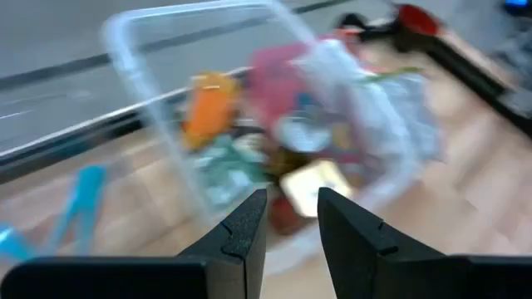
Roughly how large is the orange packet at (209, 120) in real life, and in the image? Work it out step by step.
Physical span ≈ 8.7 cm
Opposite edges: (203, 147), (220, 72)
Apparent span = sqrt((220 - 203)^2 + (147 - 72)^2) = 77 px
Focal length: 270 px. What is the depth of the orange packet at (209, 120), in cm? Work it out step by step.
Distance = focal length * physical span / apparent span = 270 * 8.7 / 77 = 30.5 cm
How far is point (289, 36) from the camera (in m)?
0.307
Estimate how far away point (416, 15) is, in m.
0.590
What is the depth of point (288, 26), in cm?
30.2
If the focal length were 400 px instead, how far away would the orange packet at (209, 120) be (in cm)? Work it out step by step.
Distance = focal length * physical span / apparent span = 400 * 8.7 / 77 = 45.2 cm
